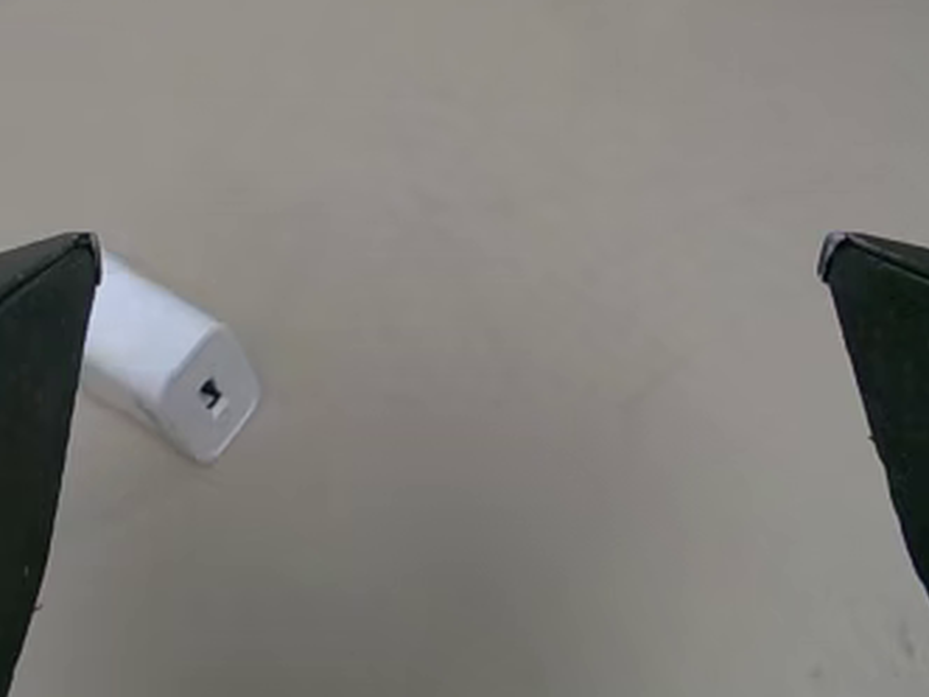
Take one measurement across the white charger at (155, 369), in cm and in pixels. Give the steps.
True size ≈ 2.7 cm
Endpoints: (128, 412), (195, 309)
Size in pixels = √((195 - 128)² + (412 - 309)²) = 123 px
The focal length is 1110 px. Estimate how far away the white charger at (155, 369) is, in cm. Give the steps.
Depth = focal length × true size / size in pixels = 1110 × 2.7 / 123 = 24.4 cm
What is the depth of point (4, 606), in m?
0.078
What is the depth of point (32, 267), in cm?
8.8
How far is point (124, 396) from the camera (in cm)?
23.9
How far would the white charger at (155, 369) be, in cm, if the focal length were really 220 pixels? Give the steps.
Depth = focal length × true size / size in pixels = 220 × 2.7 / 123 = 4.8 cm
